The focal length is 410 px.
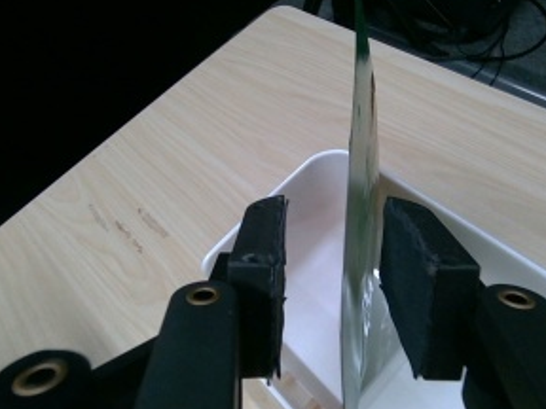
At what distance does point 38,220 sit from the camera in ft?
1.435

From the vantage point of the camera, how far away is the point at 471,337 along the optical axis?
2.84 inches

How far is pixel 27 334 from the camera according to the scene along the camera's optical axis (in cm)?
37.2

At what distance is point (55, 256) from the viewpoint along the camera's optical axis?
40.8 centimetres

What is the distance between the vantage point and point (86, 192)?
441 millimetres

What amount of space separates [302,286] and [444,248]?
0.254 m

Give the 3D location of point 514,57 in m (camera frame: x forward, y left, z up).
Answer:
(1.201, -0.733, 0.446)

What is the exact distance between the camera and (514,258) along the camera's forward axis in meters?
0.209

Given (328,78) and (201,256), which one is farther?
(328,78)

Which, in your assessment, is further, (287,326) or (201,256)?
(201,256)

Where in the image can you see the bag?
(361, 161)

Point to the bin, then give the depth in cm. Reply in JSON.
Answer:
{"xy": [309, 171], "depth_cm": 27.9}

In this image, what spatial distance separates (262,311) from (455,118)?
0.357 meters

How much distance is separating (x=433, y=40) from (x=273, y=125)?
1.135 metres

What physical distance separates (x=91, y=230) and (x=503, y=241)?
0.369 m

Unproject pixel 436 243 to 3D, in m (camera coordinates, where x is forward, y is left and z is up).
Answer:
(0.078, -0.032, -0.007)

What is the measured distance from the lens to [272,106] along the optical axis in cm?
43.6

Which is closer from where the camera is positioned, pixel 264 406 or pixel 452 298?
pixel 452 298

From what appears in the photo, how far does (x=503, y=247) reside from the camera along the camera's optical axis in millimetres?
213
